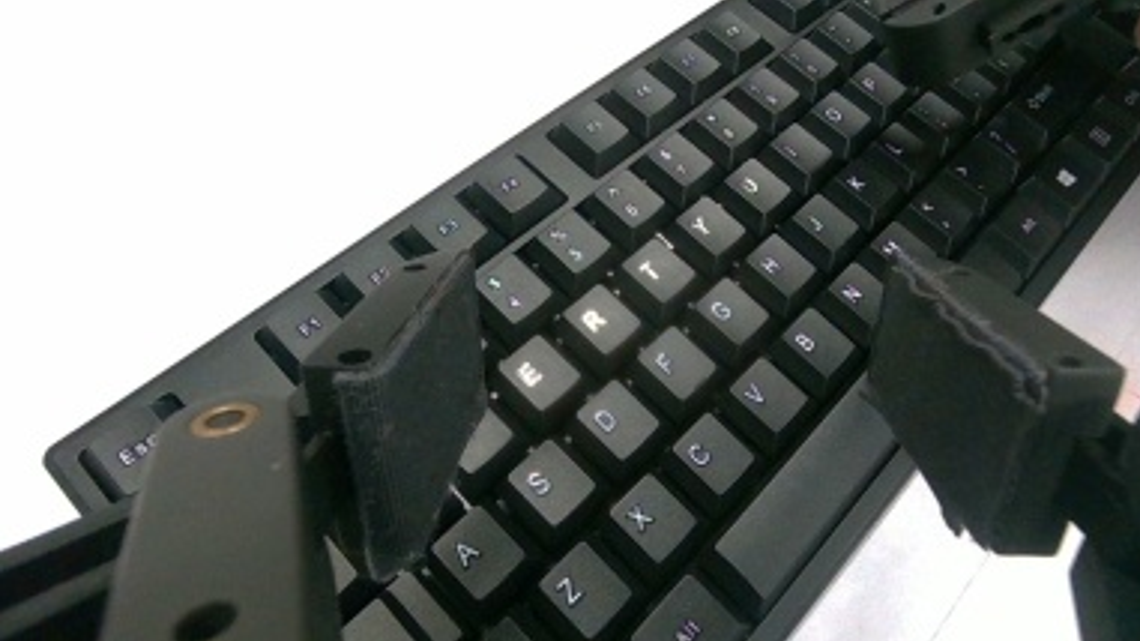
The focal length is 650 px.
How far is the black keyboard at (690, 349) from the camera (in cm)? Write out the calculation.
Physical size ≈ 13.2 cm
Edges: (538, 123), (837, 568)
Apparent size = √((837 − 538)² + (568 − 123)²) = 536 px
Depth = focal length × physical size ÷ apparent size = 650 × 13.2 ÷ 536 = 16.0 cm
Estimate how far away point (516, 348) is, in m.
0.147
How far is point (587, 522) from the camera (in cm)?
13.2
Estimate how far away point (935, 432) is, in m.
0.094
